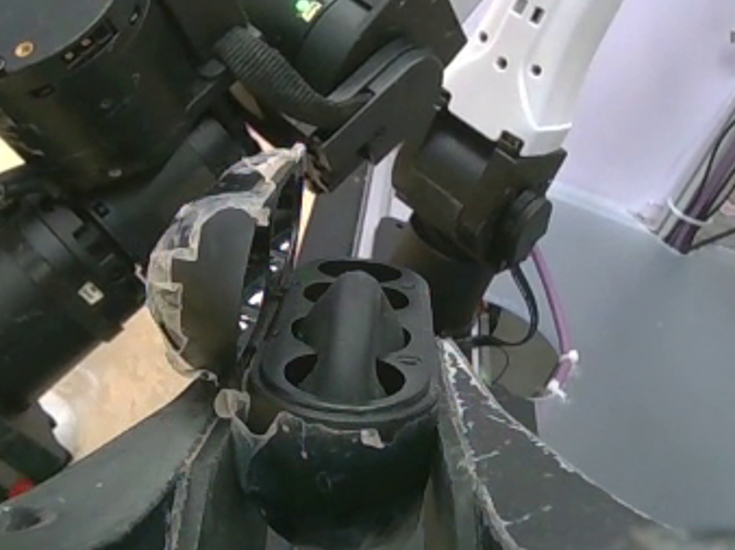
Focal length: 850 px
Of the spot at pixel (562, 248) and the spot at pixel (396, 527), the more remote from the camera is the spot at pixel (562, 248).
The z-distance from the camera to the spot at pixel (144, 527) is 7.1 cm.
As far as I can tell, the spot at pixel (127, 129) is 21.9 cm from the camera.
A string stretched from the spot at pixel (679, 214) to the spot at pixel (562, 248) would measure 16.3 cm.
A string stretched from the spot at pixel (592, 111) to the spot at pixel (144, 527) would measure 74.5 cm.
The distance from the camera to the spot at pixel (679, 214) is 78.4 cm.
